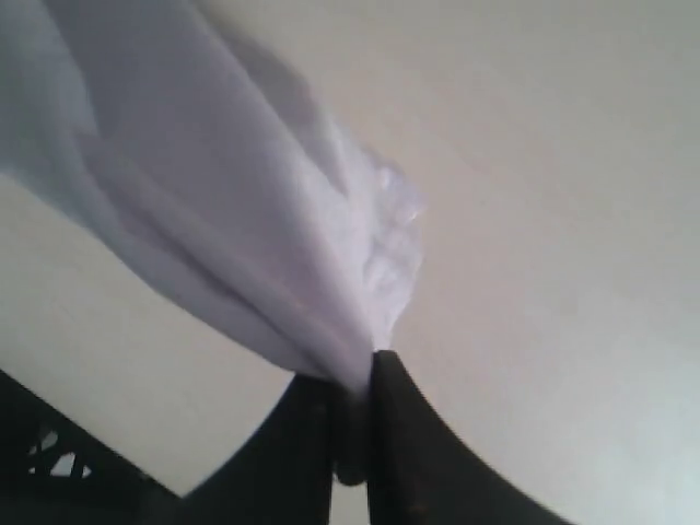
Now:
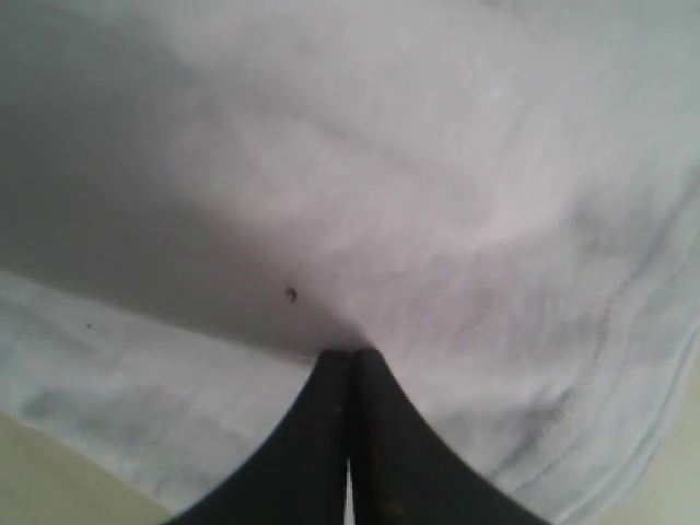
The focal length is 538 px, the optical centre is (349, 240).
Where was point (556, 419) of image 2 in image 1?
[476, 110]
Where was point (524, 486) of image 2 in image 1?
[456, 142]
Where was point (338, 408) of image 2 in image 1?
on the gripper
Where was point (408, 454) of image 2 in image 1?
on the gripper
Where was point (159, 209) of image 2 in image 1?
out of view
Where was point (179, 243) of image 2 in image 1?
out of view
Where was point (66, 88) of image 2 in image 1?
out of view
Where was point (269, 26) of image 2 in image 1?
out of view
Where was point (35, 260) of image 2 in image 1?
out of view
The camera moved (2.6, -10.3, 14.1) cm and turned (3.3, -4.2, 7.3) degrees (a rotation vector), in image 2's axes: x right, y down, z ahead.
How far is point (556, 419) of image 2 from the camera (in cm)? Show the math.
In image 1: (476, 110)
Lens distortion: small
Without the rotation = (476, 110) rotated by (-3.3, 4.2, -7.3) degrees = (501, 123)
Parallax in y = 123 − 419 = -296 px
Pixels from centre = 123 − 240 = -117 px
Depth = (focal length × move down − pixels from centre × move ahead) / parallax = (538 × (-10.3) − (-117) × 14.1) / (-296) = (-5541.4 − (-1649.7)) / (-296) = -3891.7 / (-296) = 13.1 cm
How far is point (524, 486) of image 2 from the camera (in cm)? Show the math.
In image 1: (456, 142)
Lens distortion: small
Without the rotation = (456, 142) rotated by (-3.3, 4.2, -7.3) degrees = (485, 157)
Parallax in y = 157 − 486 = -329 px
Pixels from centre = 157 − 240 = -83 px
Depth = (focal length × move down − pixels from centre × move ahead) / parallax = (538 × (-10.3) − (-83) × 14.1) / (-329) = (-5541.4 − (-1170.3)) / (-329) = -4371.1 / (-329) = 13.3 cm
